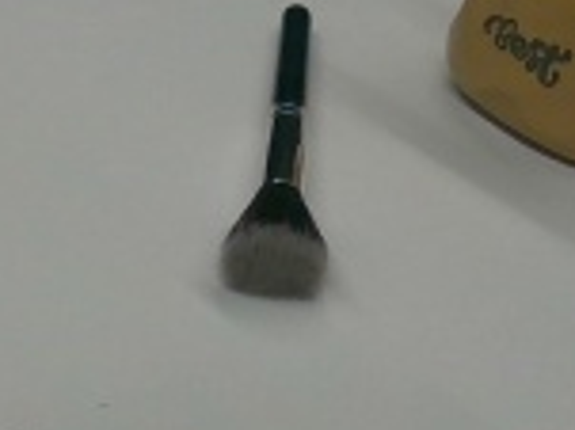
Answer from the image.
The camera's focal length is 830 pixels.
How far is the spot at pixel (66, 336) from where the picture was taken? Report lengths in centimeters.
About 19.3 cm

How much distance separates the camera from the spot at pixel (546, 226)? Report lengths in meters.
About 0.246 m

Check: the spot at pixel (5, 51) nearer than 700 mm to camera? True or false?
True

